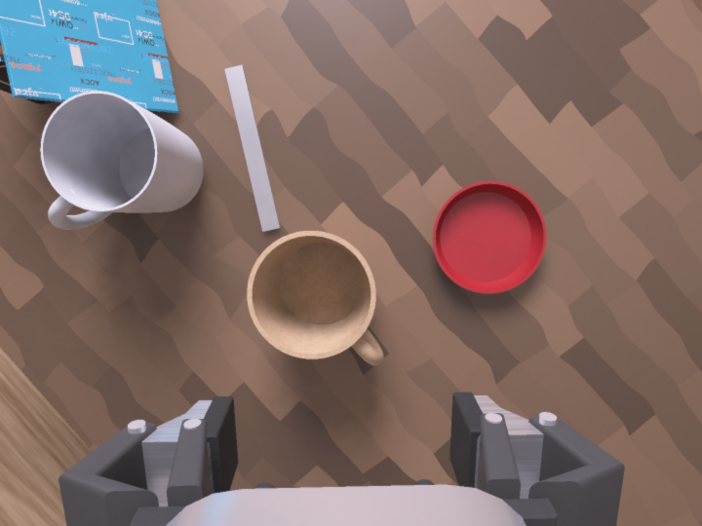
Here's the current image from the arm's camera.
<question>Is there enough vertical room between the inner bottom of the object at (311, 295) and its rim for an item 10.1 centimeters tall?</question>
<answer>no</answer>
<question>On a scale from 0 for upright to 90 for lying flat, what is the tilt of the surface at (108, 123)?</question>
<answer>2°</answer>
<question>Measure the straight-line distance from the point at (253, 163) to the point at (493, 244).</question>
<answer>19.5 centimeters</answer>
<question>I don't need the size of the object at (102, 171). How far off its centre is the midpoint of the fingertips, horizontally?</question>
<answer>19.0 centimeters</answer>
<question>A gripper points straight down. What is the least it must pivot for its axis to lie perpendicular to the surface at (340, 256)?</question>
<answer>1°</answer>
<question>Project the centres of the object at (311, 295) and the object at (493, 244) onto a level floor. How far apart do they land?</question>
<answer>13.1 centimeters</answer>
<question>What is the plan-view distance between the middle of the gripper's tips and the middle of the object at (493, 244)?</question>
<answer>11.2 centimeters</answer>
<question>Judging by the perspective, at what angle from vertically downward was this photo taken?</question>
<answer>5°</answer>
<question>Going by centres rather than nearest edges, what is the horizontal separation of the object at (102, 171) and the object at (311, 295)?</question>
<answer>15.4 centimeters</answer>
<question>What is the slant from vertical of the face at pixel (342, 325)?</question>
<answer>7°</answer>
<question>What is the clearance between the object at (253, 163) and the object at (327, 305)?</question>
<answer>1.9 centimeters</answer>
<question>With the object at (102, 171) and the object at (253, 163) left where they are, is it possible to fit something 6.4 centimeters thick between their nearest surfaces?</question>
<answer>no</answer>
